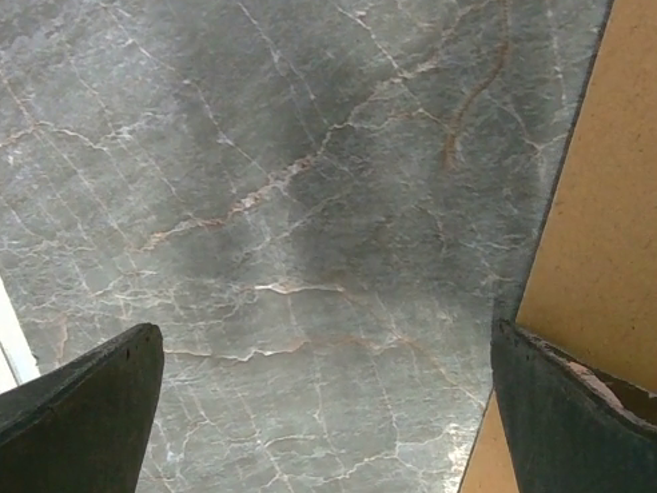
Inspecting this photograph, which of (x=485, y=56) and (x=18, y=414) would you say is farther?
(x=485, y=56)

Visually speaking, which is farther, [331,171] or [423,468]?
[423,468]

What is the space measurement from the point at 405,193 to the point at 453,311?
1.36 inches

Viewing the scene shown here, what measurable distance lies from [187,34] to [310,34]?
0.030 metres

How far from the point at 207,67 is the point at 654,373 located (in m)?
0.131

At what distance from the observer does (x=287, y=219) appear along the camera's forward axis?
151 mm

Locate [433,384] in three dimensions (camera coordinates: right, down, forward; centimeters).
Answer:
(3.0, 3.9, 16.1)

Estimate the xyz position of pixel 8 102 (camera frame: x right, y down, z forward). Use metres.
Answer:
(-0.086, -0.039, 0.156)

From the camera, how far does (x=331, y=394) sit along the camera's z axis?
171mm

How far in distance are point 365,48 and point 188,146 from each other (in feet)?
0.169

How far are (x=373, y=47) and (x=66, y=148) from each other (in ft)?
0.289

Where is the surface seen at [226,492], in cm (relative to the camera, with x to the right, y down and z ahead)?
(-3.6, 8.6, 19.9)

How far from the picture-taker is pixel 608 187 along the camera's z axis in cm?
12.8

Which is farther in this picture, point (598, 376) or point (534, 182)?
point (534, 182)

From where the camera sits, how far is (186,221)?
0.158 meters

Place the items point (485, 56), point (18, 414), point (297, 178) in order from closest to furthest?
point (18, 414) → point (485, 56) → point (297, 178)

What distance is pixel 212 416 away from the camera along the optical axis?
18.6 centimetres

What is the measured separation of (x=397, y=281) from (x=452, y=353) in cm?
2.6

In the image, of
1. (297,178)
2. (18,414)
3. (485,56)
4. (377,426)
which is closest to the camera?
(18,414)

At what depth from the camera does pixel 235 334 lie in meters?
0.170

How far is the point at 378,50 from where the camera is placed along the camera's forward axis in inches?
5.09

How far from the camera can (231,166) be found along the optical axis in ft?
0.488

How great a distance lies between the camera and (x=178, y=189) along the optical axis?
155 mm
